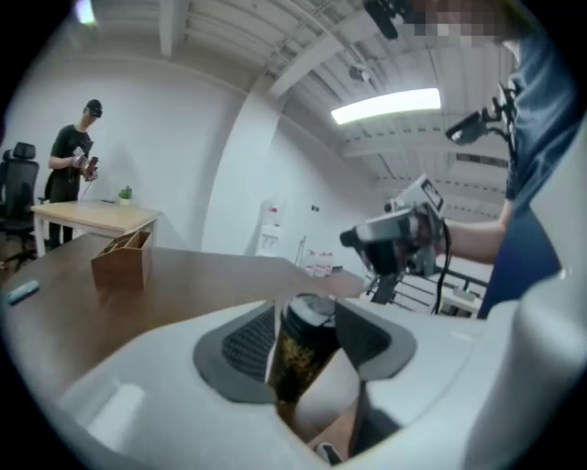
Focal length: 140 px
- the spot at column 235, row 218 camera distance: 1.6m
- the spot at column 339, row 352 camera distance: 0.3m
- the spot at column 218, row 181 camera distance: 1.4m
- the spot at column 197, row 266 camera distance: 0.5m
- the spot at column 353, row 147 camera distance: 2.3m
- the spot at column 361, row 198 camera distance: 3.3m
